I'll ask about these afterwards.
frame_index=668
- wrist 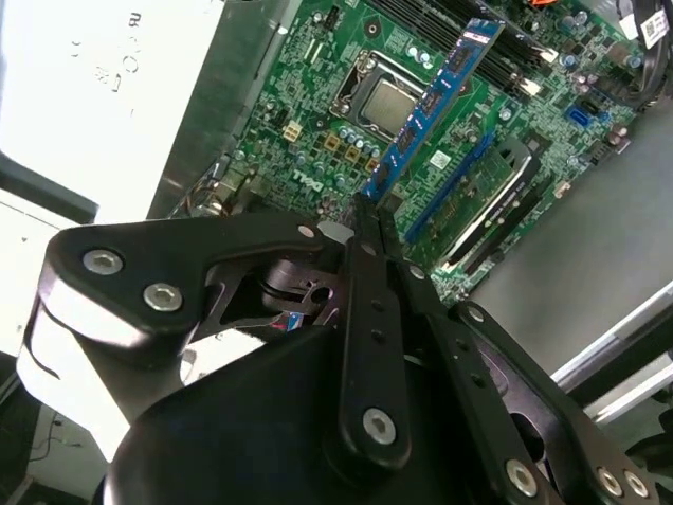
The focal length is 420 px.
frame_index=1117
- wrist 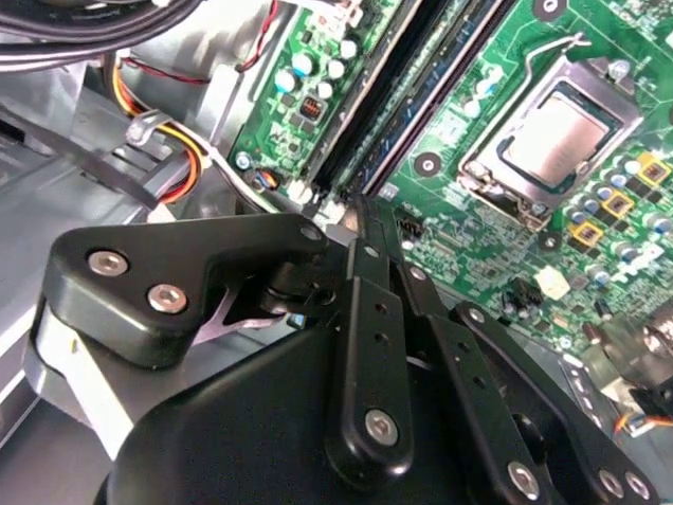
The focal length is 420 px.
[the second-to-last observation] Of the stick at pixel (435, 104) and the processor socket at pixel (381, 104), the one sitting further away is the processor socket.
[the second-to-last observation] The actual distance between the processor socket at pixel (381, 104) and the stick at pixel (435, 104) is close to 14.3cm.
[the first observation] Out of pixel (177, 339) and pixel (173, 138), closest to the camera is pixel (177, 339).
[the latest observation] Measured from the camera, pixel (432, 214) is 20.5cm away.
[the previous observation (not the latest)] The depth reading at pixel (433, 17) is 27.3cm.
